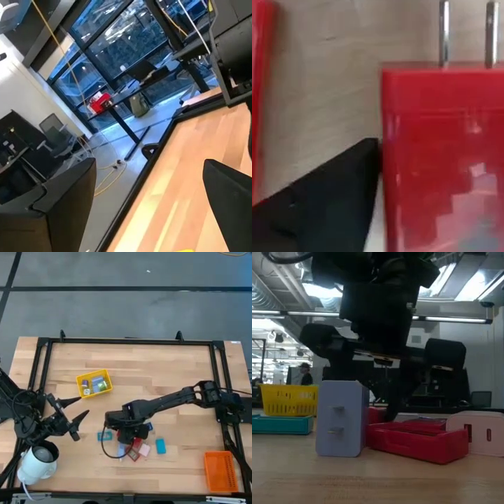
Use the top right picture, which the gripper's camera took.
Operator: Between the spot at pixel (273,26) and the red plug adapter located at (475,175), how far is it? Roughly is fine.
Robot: 6 cm
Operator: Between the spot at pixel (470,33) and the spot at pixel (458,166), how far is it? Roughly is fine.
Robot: 4 cm
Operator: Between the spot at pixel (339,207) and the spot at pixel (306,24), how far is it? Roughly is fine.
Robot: 5 cm
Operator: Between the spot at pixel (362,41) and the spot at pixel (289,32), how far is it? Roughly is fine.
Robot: 2 cm
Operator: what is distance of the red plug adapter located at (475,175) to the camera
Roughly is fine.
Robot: 9 cm
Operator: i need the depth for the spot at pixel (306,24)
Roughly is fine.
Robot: 10 cm
